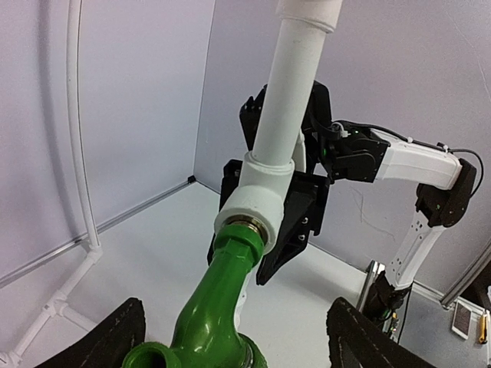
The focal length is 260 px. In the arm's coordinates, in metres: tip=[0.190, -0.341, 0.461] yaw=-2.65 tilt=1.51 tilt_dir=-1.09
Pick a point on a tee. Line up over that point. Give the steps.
Tee: at (256, 202)
Going straight down, the gripper lands at: (235, 322)
Gap right in the picture ≈ 0.008 m
Gap up in the picture ≈ 0.068 m
Picture right, in the arm's axes = (cos(yaw), sin(yaw)) = (cos(-2.65), sin(-2.65)) = (-0.882, -0.472)
Picture up, in the arm's axes = (-sin(yaw), cos(yaw)) = (0.472, -0.882)
Move = gap right * picture right + gap up * picture up = 0.008 * (-0.882, -0.472) + 0.068 * (0.472, -0.882) = (0.025, -0.064) m
New position = tip + move = (0.190, -0.341) + (0.025, -0.064) = (0.215, -0.405) m
Distance to move = sqrt(0.025^2 + (-0.064)^2) = 0.069 m
Lined up before moving (within 0.02 m)? 0.069 >= 0.02, so no
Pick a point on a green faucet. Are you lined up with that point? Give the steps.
Green faucet: at (218, 298)
Going straight down, the gripper lands at: (235, 322)
Gap right in the picture ≈ -0.008 m
Gap up in the picture ≈ 0.009 m
Picture right, in the arm's axes = (cos(yaw), sin(yaw)) = (cos(-2.65), sin(-2.65)) = (-0.882, -0.472)
Picture up, in the arm's axes = (-sin(yaw), cos(yaw)) = (0.472, -0.882)
Move = gap right * picture right + gap up * picture up = -0.008 * (-0.882, -0.472) + 0.009 * (0.472, -0.882) = (0.011, -0.004) m
New position = tip + move = (0.190, -0.341) + (0.011, -0.004) = (0.201, -0.345) m
Distance to move = sqrt(0.011^2 + (-0.004)^2) = 0.012 m
Lined up (within 0.02 m)? 0.012 < 0.02, so yes
